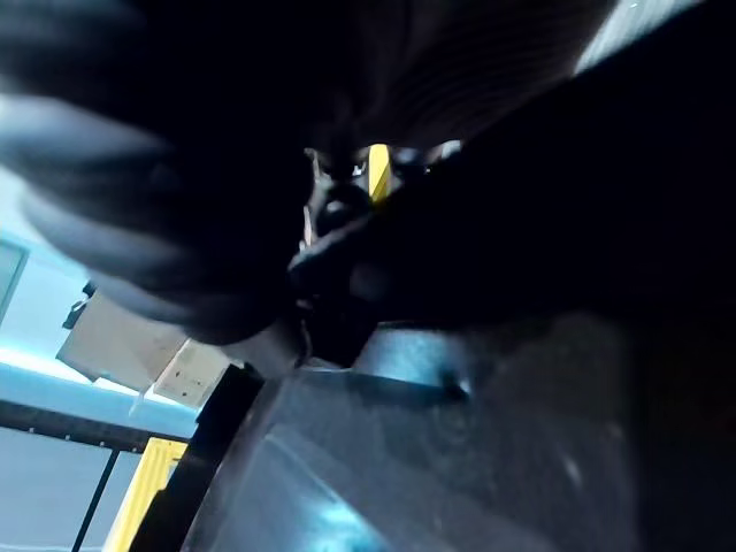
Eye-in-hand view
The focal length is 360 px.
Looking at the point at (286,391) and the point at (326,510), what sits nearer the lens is the point at (326,510).
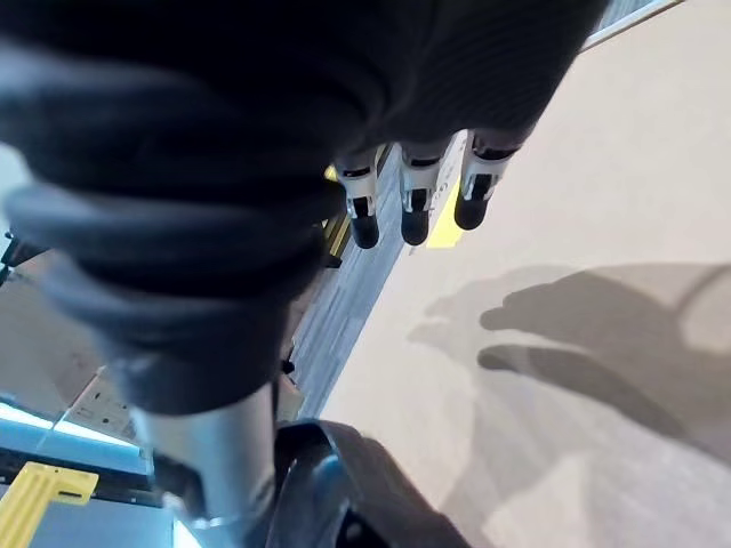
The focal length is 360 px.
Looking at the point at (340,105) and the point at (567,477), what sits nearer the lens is the point at (340,105).
